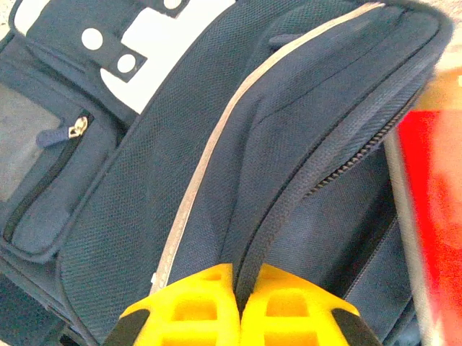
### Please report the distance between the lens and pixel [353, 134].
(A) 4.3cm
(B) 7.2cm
B

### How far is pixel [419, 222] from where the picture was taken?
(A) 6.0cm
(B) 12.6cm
B

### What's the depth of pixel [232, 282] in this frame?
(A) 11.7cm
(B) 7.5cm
B

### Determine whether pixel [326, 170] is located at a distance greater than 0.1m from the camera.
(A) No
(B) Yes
A

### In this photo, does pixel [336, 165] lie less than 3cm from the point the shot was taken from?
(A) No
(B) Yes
A

